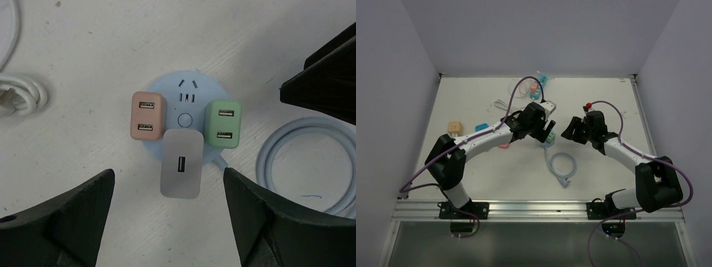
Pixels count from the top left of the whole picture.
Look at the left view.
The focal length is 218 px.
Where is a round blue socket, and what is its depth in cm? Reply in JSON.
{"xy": [189, 91], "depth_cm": 24.6}
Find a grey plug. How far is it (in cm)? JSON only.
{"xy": [181, 164], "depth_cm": 16.8}
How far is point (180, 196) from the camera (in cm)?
16.9
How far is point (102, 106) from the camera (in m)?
0.249
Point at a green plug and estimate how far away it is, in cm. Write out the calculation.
Position in the image: (224, 124)
Edge pixels: (220, 148), (224, 99)
Span in pixels = sqrt((224 - 220)^2 + (148 - 99)^2) = 49 px
Real span: about 4.0 cm
Depth = focal length * real span / span in pixels = 218 * 4.0 / 49 = 17.8 cm
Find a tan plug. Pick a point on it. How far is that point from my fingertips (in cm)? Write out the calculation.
Where the fingertips would meet: at (169, 171), depth: about 14.8 cm
Tan plug: at (147, 115), depth: about 17.6 cm
Forward = object depth - fingertip depth = 17.6 - 14.8 = 2.8 cm
Right of the fingertips: about -1.9 cm
Down from the fingertips: about -4.0 cm
Straight-line distance = sqrt(forward^2 + right^2 + down^2) = sqrt(2.8^2 + (-1.9)^2 + (-4.0)^2) = 5.2 cm
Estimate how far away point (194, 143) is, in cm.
16.7
